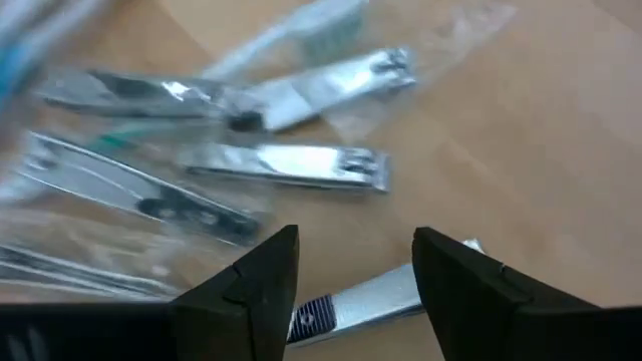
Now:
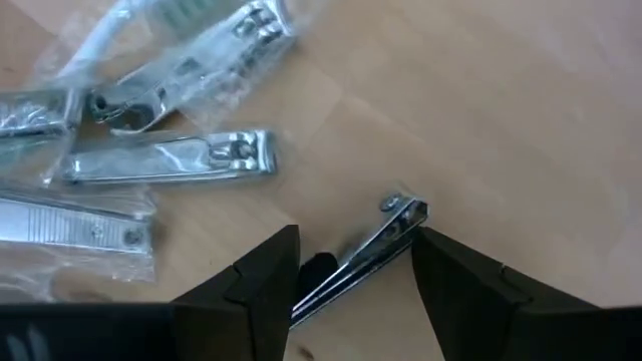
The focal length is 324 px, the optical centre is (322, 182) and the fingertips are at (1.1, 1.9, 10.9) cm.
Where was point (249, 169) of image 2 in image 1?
[369, 185]
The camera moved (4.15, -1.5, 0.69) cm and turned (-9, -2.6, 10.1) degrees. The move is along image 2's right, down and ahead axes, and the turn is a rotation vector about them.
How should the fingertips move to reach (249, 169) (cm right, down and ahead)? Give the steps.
In image 1: (369, 185)
Lens distortion: small
With the camera's turn undone = (369, 185) rotated by (9, 2.6, -10.1) degrees = (380, 124)
Parallax in x = 380 − 249 = 131 px
Pixels from centre = 380 − 322 = 58 px
Depth = (focal length × move right − pixels from centre × move ahead) / parallax = (324 × 4.15 − 58 × 0.69) / 131 = (1344.6 − 40.02) / 131 = 1304.58 / 131 = 10.0 cm
Right of the camera = (x − centre x) × depth / focal length = (249 − 322) × 10.0 / 324 = -2.3 cm
Down from the camera = (y − centre y) × depth / focal length = (169 − 182) × 10.0 / 324 = -0.4 cm
Offset = (right, down, depth) − fingertips = (-2.3, -0.4, 10.0) − (1.1, 1.9, 10.9) = (-3.4, -2.3, -0.9) cm
Between the fingers? no
